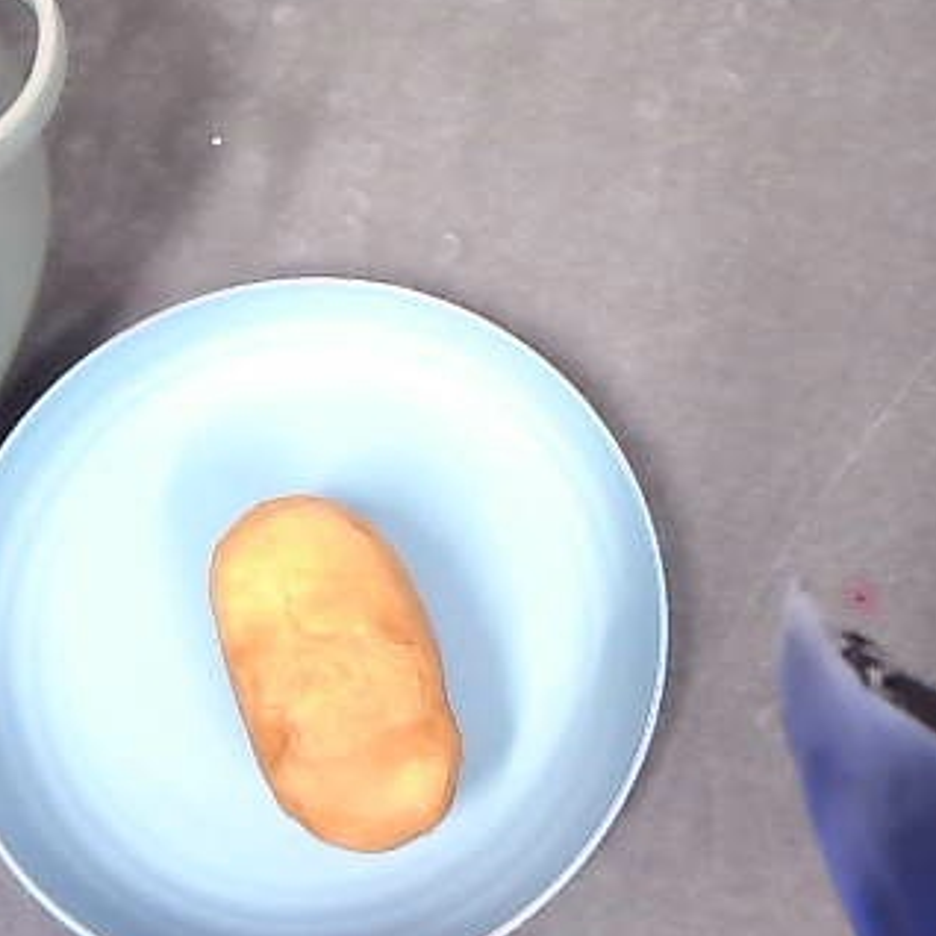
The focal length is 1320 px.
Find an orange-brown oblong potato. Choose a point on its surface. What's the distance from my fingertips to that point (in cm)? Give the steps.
Where the fingertips would meet: at (345, 655), depth ≈ 13.4 cm
Orange-brown oblong potato: at (331, 672), depth ≈ 32.1 cm
Ahead = object depth − fingertip depth = 32.1 − 13.4 = 18.7 cm
Right of the fingertips ≈ -0.4 cm
Down from the fingertips ≈ 4.0 cm
Straight-line distance = √(ahead² + right² + down²) = √(18.7² + (-0.4)² + 4.0²) = 19.1 cm
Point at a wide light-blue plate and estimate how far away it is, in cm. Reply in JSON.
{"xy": [92, 728], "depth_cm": 37.2}
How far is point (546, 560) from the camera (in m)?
0.38
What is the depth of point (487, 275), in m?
0.42
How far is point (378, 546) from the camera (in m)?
0.34
